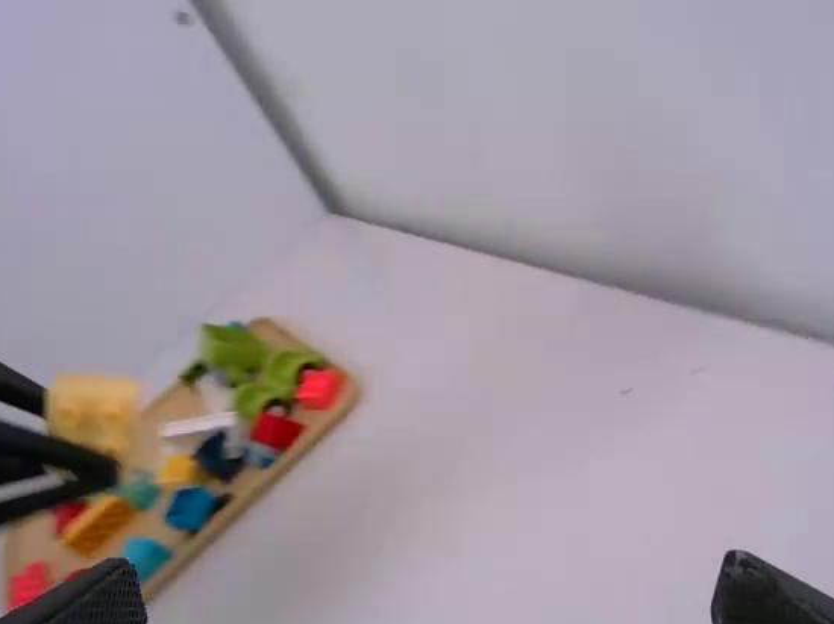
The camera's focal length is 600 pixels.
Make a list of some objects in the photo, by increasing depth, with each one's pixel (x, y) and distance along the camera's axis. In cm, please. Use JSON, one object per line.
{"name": "blue block", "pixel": [188, 509], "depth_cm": 50.1}
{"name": "blue block", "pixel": [257, 455], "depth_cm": 52.9}
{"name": "blue block", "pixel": [211, 458], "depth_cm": 53.0}
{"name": "red block", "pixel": [276, 432], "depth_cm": 53.1}
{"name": "red block", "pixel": [317, 390], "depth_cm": 55.0}
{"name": "red block", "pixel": [34, 580], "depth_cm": 55.8}
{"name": "white block", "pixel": [178, 435], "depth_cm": 57.2}
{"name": "green toy", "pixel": [250, 400], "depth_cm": 57.5}
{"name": "green toy", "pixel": [287, 367], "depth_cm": 58.6}
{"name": "green toy", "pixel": [237, 352], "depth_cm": 63.1}
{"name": "wooden tray", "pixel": [31, 539], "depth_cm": 64.0}
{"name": "green toy", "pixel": [196, 370], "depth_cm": 68.4}

